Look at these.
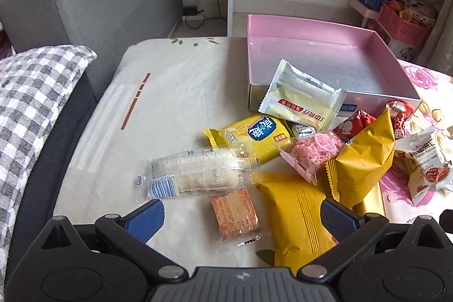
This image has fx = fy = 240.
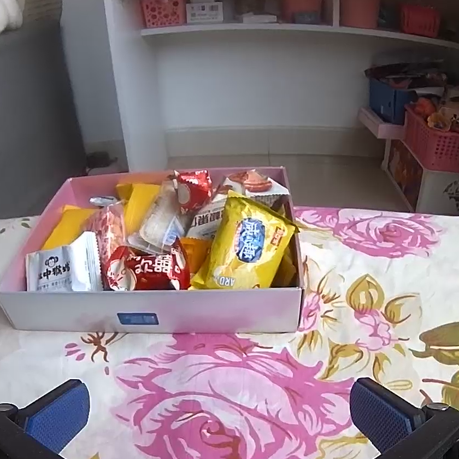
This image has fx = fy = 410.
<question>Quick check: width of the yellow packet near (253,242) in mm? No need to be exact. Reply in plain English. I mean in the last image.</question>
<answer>The span of the yellow packet near (253,242) from edge to edge is 53 millimeters.</answer>
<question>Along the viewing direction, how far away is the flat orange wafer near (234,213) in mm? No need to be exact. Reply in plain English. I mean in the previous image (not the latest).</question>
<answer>The z-distance from the camera to the flat orange wafer near (234,213) is 211 millimeters.</answer>
